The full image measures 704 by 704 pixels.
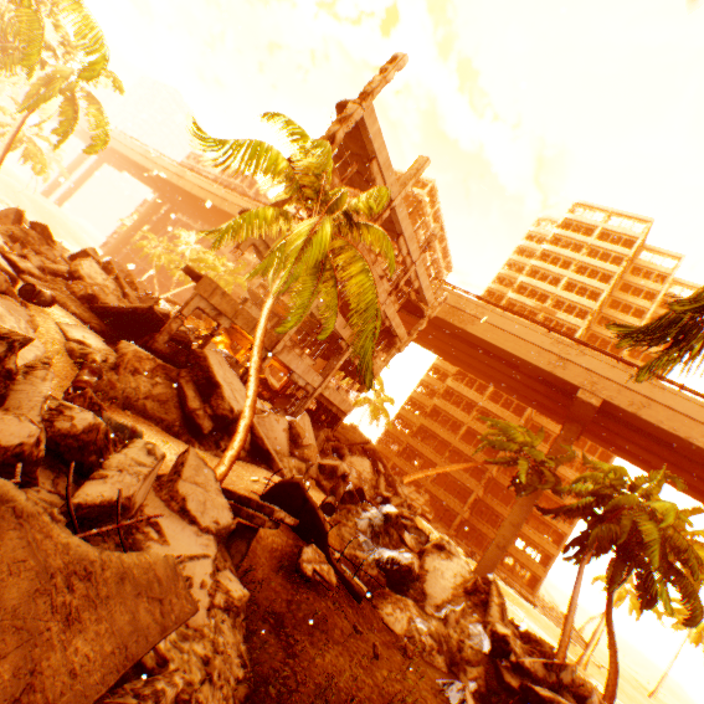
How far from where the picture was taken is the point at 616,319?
53241 millimetres

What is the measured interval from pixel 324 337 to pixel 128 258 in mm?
71208

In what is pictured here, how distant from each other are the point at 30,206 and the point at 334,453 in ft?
220

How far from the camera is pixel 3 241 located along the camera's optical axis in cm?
1553

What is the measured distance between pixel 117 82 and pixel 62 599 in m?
26.2

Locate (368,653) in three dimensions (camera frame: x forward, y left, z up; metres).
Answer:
(7.85, -0.30, -5.74)

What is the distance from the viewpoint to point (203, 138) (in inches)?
292

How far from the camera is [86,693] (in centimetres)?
266

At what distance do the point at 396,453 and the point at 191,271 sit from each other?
40854 mm

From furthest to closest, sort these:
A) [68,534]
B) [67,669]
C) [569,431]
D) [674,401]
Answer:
[569,431]
[674,401]
[68,534]
[67,669]

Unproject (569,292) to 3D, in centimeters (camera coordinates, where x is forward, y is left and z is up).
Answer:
(5181, -2835, 791)

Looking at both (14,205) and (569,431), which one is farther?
(14,205)

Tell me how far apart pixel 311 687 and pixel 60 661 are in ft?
17.6

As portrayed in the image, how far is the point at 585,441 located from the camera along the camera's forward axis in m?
56.0

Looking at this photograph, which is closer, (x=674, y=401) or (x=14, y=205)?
(x=674, y=401)

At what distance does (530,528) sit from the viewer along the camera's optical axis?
169 feet

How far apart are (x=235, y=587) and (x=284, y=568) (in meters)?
2.70

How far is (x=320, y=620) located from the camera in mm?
8348

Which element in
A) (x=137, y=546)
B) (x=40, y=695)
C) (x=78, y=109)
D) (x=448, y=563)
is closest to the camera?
(x=40, y=695)

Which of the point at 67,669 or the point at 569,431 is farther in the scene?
the point at 569,431

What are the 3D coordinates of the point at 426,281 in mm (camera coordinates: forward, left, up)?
(25375, -4774, 4606)

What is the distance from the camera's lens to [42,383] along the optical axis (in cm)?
481

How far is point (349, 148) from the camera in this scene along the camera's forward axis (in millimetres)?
17603
